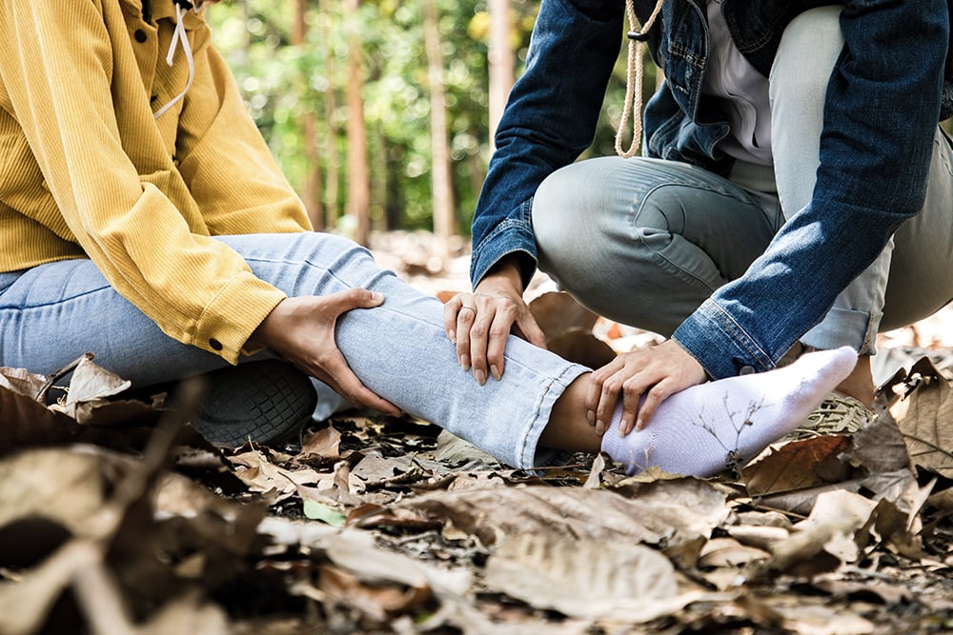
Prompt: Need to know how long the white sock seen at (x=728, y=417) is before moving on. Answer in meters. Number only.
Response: 0.21

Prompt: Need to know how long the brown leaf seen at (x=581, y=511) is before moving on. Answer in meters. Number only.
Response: 0.23

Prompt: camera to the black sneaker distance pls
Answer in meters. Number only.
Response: 1.45

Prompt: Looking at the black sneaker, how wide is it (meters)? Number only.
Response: 0.08

